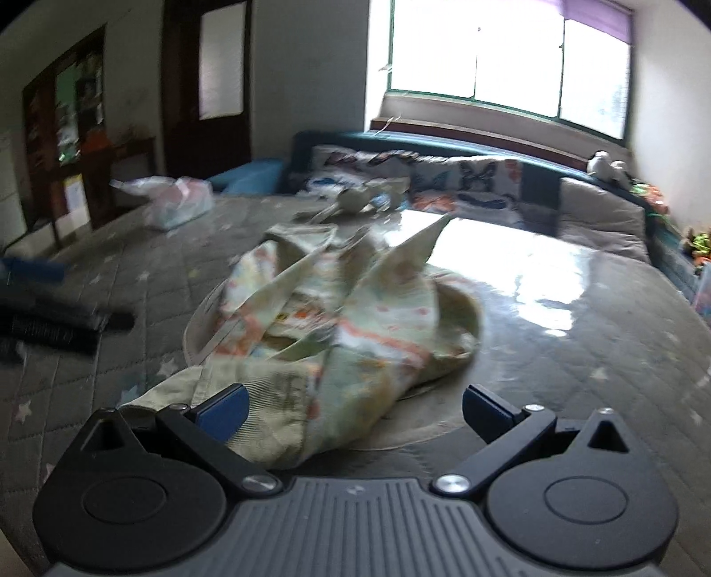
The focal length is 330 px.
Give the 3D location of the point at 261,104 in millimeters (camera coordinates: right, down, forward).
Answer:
(-585, -1278, 1649)

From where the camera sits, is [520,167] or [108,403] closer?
[108,403]

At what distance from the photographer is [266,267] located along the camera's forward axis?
0.326 m

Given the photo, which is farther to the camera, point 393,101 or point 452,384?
point 393,101

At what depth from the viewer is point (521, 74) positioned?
71.43 inches

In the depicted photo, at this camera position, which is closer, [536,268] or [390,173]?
[536,268]

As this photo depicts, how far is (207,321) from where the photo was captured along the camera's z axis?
30.0 cm

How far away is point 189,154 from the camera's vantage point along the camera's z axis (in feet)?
6.602

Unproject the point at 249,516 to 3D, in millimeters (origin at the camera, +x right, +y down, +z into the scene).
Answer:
(-19, 35, 47)

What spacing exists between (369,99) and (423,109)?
0.561 metres

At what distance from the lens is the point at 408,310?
10.66 inches

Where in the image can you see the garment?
[329,320]

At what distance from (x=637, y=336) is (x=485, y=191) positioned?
4.768ft

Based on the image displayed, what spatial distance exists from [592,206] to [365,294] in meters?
1.856

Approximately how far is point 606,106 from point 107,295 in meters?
3.280

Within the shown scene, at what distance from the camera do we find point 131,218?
22.28 inches

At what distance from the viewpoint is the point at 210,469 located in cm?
6.1

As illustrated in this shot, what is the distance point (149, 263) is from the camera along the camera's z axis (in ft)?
1.330
